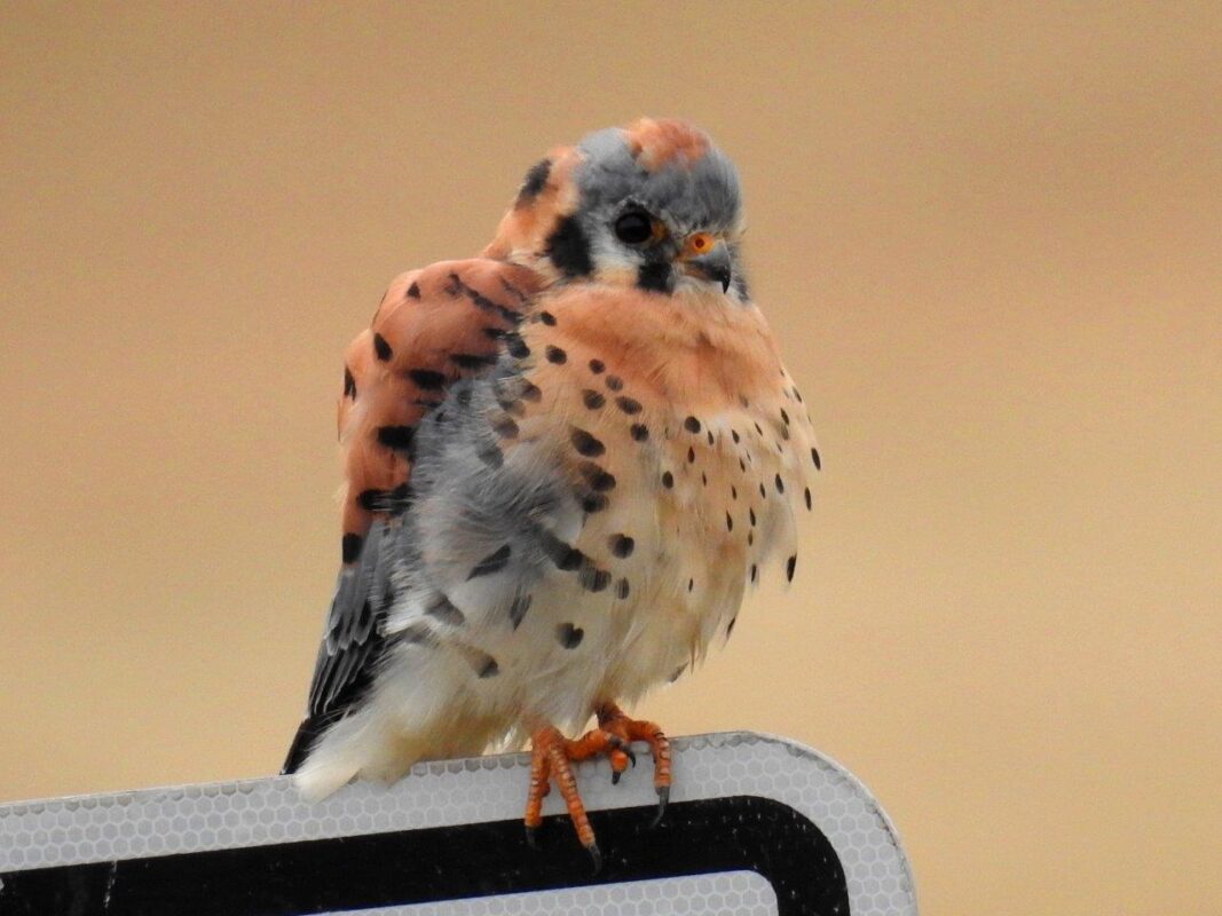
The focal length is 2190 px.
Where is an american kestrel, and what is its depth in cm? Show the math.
Location: (553, 473)
Edges: (395, 779), (700, 137)
Size in pixels = √((700 − 395)² + (779 − 137)²) = 711 px
True size ≈ 19.0 cm
Depth = focal length × true size ÷ size in pixels = 2190 × 19.0 ÷ 711 = 58.5 cm
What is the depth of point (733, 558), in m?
0.590
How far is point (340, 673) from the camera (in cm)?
61.0
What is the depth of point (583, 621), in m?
0.572
